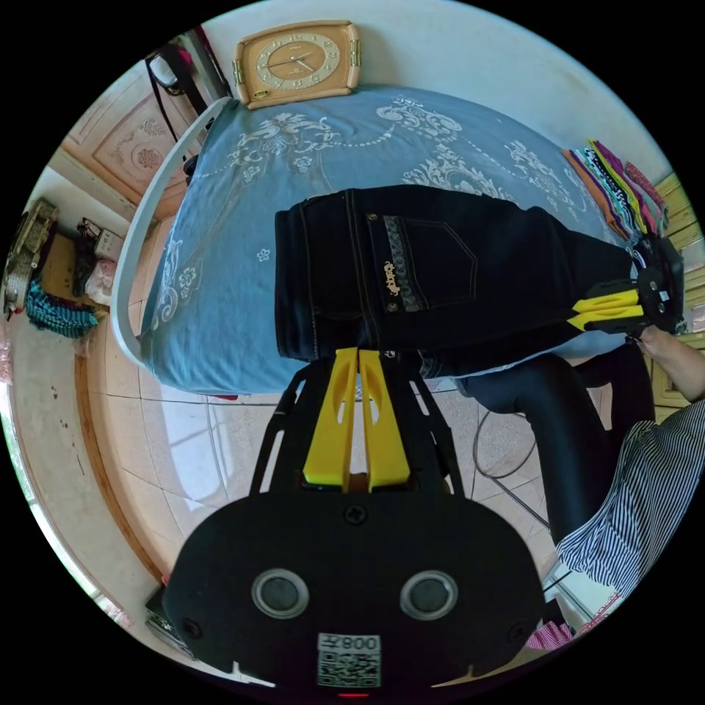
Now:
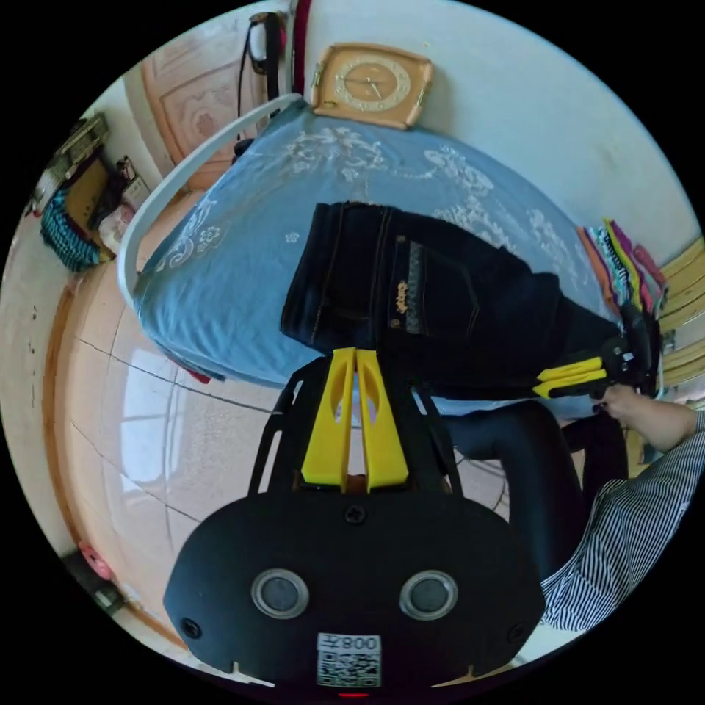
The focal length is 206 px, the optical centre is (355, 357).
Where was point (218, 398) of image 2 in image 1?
[251, 405]
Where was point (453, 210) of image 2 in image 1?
[424, 167]
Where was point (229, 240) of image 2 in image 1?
[207, 277]
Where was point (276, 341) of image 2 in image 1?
[281, 364]
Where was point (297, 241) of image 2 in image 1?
[269, 258]
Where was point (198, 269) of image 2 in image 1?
[190, 315]
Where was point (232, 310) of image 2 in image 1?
[233, 345]
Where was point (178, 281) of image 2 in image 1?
[176, 332]
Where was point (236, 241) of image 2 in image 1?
[213, 277]
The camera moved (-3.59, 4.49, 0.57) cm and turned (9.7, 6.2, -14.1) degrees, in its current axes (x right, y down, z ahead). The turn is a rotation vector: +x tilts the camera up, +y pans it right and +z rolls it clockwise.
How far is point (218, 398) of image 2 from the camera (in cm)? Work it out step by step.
Same point in image 1: (251, 405)
Lens distortion: too large to triangulate
Estimated depth ≈ 71.5 cm
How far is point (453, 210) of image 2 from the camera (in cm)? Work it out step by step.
Same point in image 1: (424, 167)
Lens distortion: too large to triangulate
Estimated depth ≈ 36.3 cm
